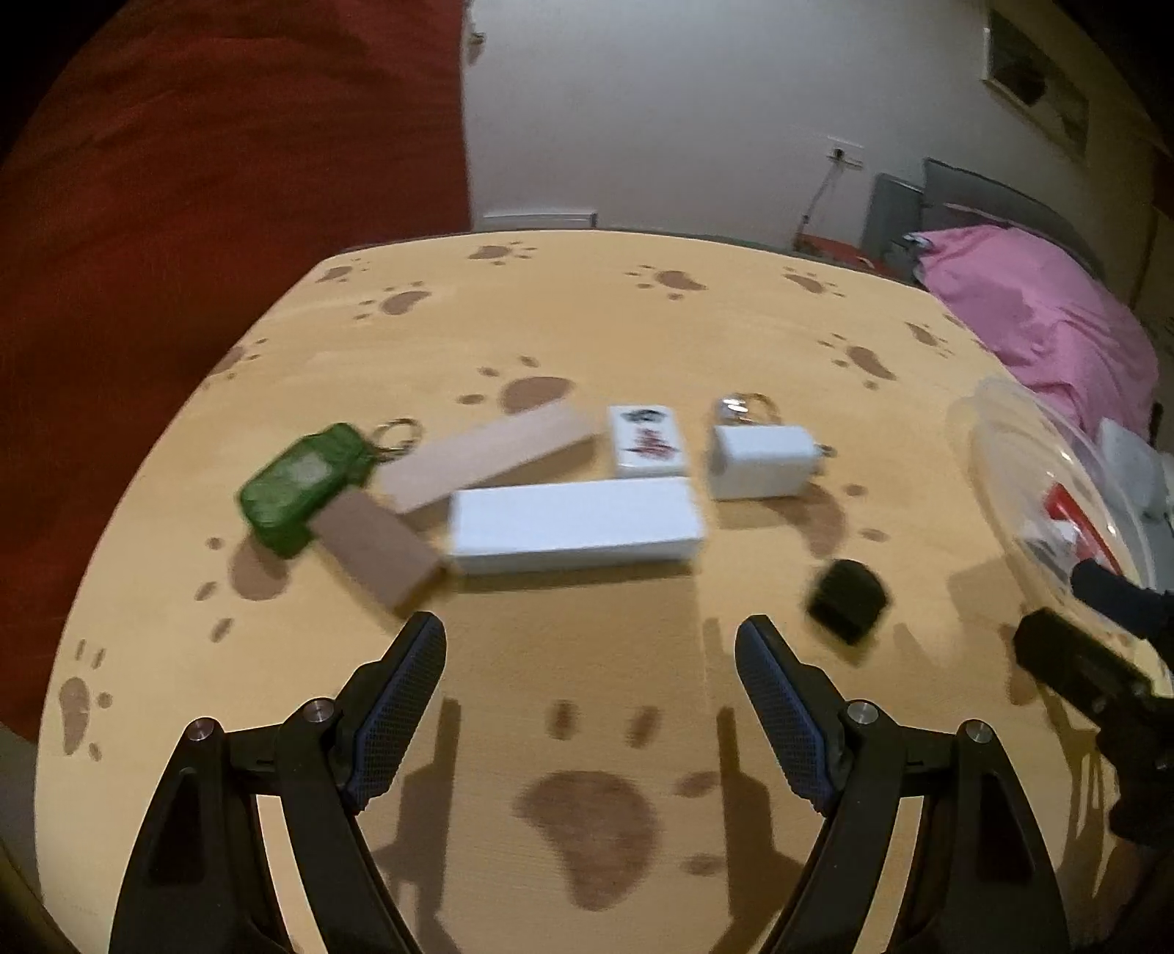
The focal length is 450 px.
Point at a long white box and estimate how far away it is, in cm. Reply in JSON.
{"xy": [573, 525], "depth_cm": 16.0}
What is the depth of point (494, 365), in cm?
24.8
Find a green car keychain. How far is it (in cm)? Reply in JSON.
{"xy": [305, 485], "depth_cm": 16.3}
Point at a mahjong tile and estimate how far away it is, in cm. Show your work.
Pixel: (648, 441)
Opposite edges: (612, 442), (680, 439)
Span in the image = √((680 - 612)² + (442 - 439)²) = 68 px
Physical span ≈ 2.8 cm
Depth = focal length · physical span / span in the image = 450 · 2.8 / 68 = 18.5 cm
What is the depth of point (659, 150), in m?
1.210
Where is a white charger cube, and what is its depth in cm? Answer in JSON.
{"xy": [764, 459], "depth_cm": 16.9}
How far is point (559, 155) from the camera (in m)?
1.225
